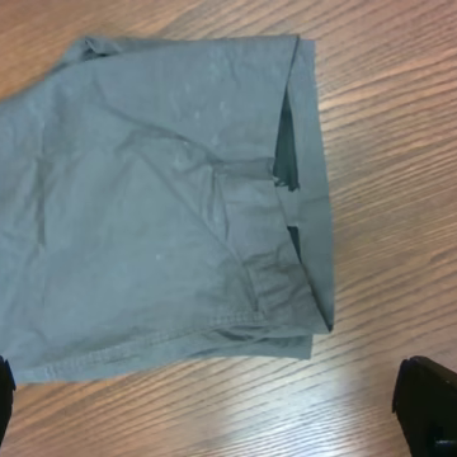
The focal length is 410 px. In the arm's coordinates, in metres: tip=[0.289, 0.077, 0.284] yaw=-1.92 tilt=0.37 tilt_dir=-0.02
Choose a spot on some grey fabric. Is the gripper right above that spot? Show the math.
Grey fabric: pixel (61, 239)
Where the gripper would land: (243, 240)
Offset right in the picture ≈ -0.180 m
Offset up in the picture ≈ -0.005 m
Picture right, in the arm's axes = (cos(yaw), sin(yaw)) = (cos(-1.92), sin(-1.92)) = (-0.342, -0.940)
Picture up, in the arm's axes = (-sin(yaw), cos(yaw)) = (0.940, -0.342)
Move = offset right · picture right + offset up · picture up = -0.180 · (-0.342, -0.940) + (-0.005) · (0.940, -0.342) = (0.057, 0.171) m
Target = tip + move = (0.289, 0.077) + (0.057, 0.171) = (0.346, 0.248) m
Distance to move = √(0.057² + 0.171²) = 0.180 m
Lined up (within 0.02 m)? 0.180 ≥ 0.02, so no
